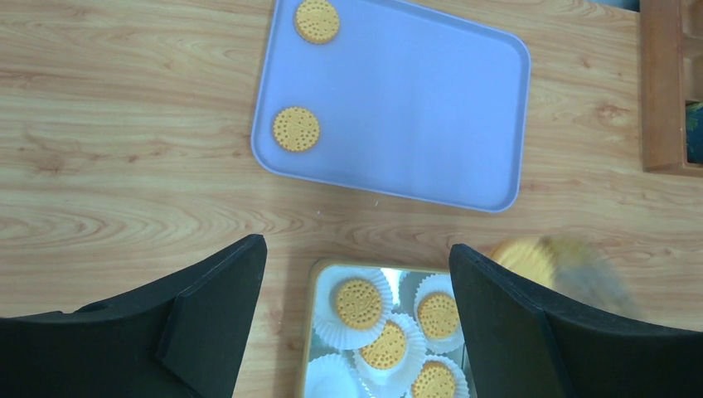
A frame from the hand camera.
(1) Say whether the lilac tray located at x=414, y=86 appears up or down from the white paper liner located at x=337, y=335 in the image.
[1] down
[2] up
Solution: 2
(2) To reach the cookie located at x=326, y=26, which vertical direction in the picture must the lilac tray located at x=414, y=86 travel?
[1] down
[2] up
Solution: 2
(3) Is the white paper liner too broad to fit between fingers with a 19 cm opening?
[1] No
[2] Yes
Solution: 1
